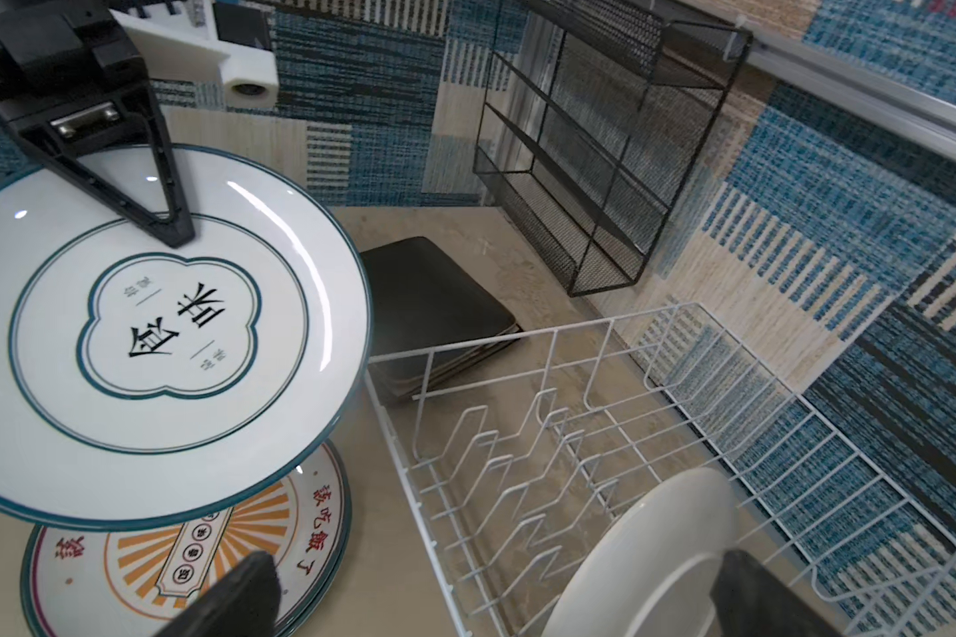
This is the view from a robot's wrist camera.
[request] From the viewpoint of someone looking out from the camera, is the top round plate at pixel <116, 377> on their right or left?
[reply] Left
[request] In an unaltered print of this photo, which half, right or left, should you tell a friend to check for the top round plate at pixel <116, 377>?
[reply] Left
